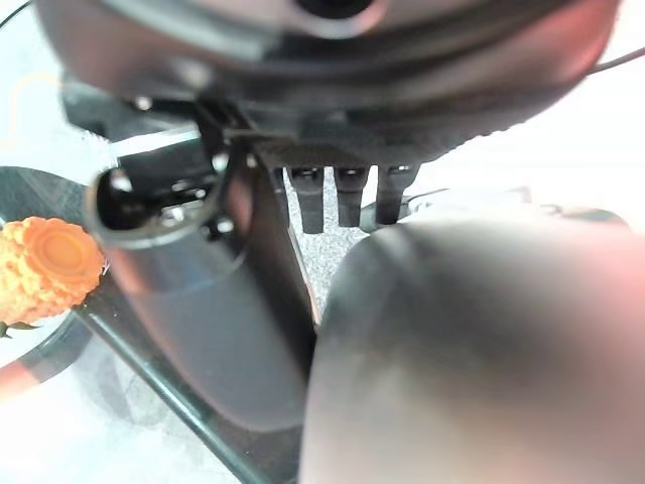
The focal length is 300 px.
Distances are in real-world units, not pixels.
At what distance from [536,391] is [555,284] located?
3.0 cm

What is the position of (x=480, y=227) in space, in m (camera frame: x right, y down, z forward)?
(0.053, -0.008, 0.101)

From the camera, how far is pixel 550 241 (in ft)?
0.29

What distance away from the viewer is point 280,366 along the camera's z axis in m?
0.07

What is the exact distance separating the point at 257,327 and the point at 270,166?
1.44 inches

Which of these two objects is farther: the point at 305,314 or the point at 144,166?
the point at 305,314

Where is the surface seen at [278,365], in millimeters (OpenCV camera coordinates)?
(-10, 26, 69)

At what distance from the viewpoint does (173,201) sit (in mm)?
54

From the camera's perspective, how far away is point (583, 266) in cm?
7.8

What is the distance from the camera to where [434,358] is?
2.65 inches

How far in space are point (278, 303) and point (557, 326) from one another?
60 mm

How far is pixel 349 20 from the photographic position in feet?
0.12

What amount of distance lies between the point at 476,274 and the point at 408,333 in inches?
1.00

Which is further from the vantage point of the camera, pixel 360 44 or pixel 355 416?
pixel 355 416

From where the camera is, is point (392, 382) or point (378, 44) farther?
point (392, 382)

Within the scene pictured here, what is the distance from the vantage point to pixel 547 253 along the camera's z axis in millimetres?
83

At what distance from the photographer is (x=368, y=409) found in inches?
2.58

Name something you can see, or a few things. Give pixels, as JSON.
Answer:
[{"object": "pineapple", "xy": [44, 267]}]
